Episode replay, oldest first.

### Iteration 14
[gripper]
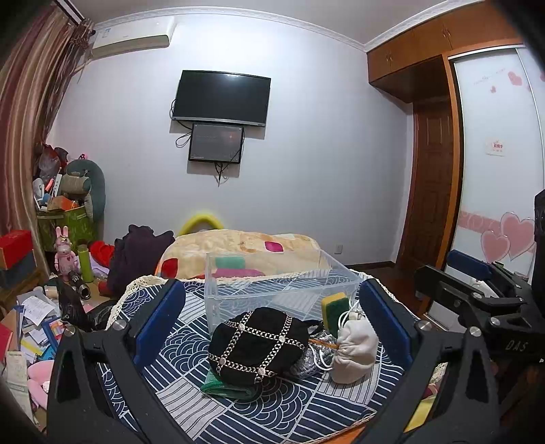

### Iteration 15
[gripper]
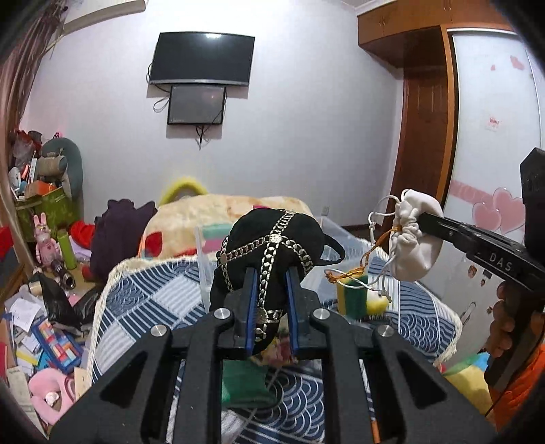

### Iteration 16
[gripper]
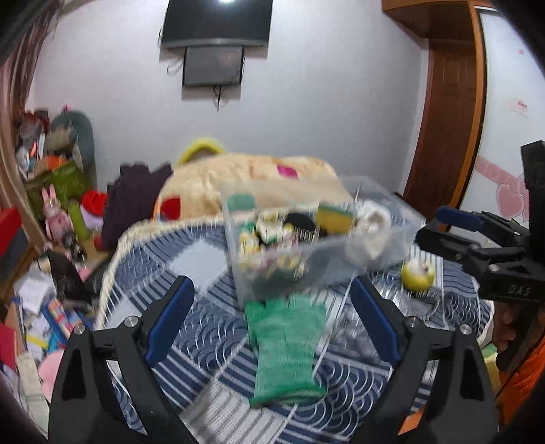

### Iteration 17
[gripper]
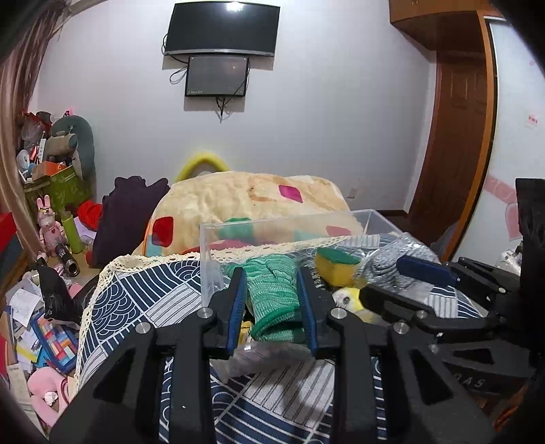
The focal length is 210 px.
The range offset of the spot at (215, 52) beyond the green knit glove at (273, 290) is 843 millimetres.
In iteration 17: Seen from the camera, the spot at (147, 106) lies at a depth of 1072 millimetres.
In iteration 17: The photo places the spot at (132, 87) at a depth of 961 millimetres.
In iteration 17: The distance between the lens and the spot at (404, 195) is 2051 millimetres.
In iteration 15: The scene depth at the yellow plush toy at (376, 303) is 249 millimetres.
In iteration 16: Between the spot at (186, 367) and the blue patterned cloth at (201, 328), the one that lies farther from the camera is the blue patterned cloth at (201, 328).
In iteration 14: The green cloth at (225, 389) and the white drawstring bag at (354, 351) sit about 149 millimetres from each other.
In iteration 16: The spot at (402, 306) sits 170 millimetres from the camera.
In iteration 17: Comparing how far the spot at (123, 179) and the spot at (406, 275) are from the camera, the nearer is the spot at (406, 275).
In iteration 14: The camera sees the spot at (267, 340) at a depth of 206 millimetres.
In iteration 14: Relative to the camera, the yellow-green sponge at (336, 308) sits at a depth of 271 millimetres.
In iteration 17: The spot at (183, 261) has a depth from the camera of 289 millimetres.
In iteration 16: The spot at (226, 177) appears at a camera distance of 691 millimetres.
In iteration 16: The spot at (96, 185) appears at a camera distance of 1228 millimetres.
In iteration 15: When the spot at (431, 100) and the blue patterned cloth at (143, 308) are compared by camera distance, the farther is the spot at (431, 100).
